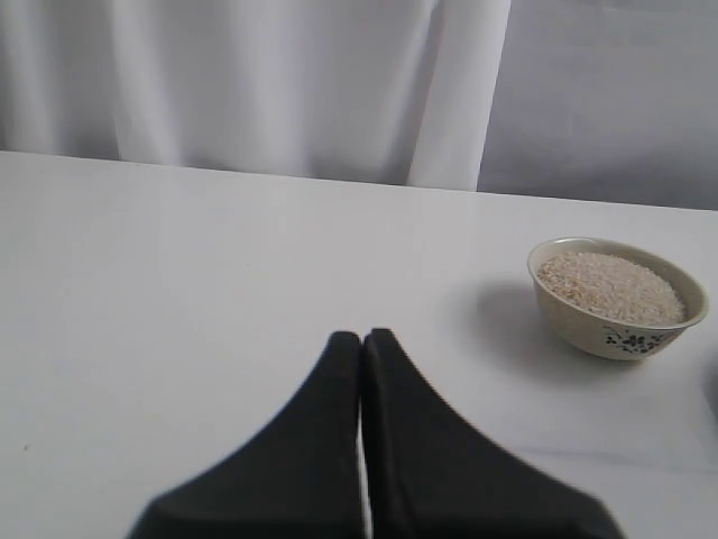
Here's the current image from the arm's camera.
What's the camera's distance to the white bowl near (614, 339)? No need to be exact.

38 cm

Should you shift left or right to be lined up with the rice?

right

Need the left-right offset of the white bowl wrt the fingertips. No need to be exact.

right: 17 cm

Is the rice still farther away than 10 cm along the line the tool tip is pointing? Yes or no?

yes

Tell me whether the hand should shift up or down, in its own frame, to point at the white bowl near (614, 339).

down

